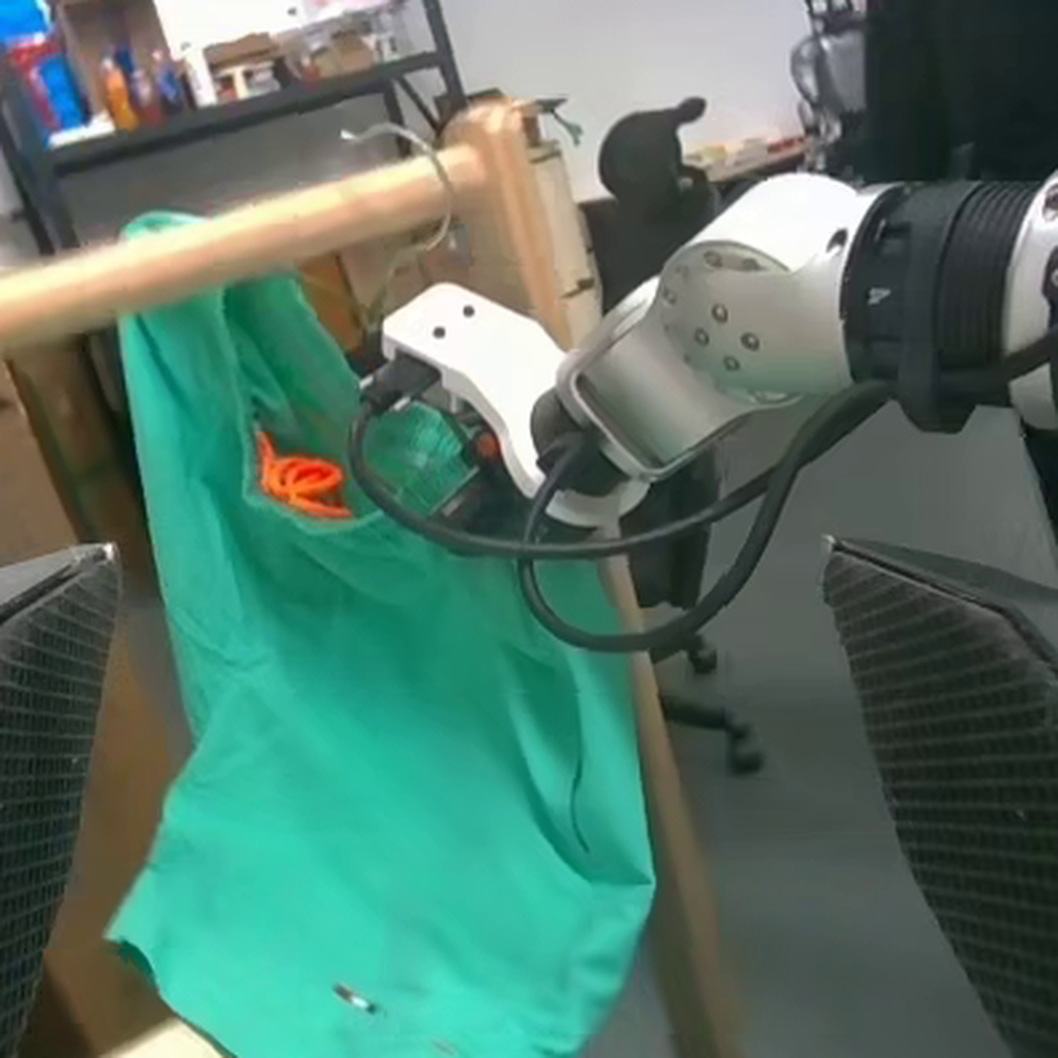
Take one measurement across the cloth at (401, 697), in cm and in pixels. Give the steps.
Real size ≈ 20.3 cm
Endpoints: (183, 694), (626, 702)
Size in the image = √((626 - 183)² + (702 - 694)²) = 443 px
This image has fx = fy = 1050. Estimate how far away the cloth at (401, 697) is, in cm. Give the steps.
Depth = focal length · real size / size in the image = 1050 · 20.3 / 443 = 48.1 cm
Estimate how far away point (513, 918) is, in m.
0.450
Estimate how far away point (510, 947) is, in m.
0.442
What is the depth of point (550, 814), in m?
0.469
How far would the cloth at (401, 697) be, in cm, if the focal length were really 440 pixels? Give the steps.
Depth = focal length · real size / size in the image = 440 · 20.3 / 443 = 20.2 cm
